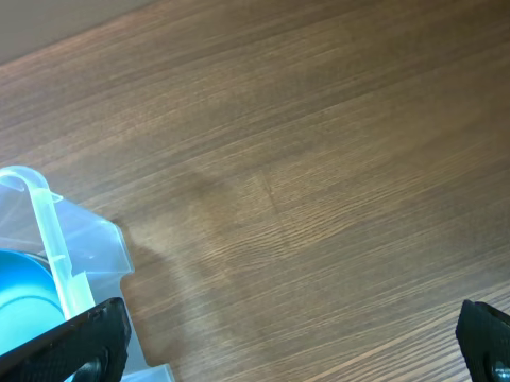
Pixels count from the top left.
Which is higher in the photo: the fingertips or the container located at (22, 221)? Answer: In the photo, the container located at (22, 221) appears higher than the fingertips.
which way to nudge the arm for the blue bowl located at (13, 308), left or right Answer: Easy: left.
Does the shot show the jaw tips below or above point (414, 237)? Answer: In the shot, the jaw tips are below point (414, 237).
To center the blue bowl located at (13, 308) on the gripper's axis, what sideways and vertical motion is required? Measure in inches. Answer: Move the gripper 11.3 in to the left and 6.9 in down.
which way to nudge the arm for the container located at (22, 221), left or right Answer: Easy: left.
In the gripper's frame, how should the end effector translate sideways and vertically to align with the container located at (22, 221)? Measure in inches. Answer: In the end effector's frame, pointing the fingers straight at the container located at (22, 221) calls for a shift of 10.1 in to the left and 3.3 in down.
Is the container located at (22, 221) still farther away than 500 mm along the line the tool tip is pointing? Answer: No.
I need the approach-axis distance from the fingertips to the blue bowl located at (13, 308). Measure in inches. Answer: Estimated 7.3 in.
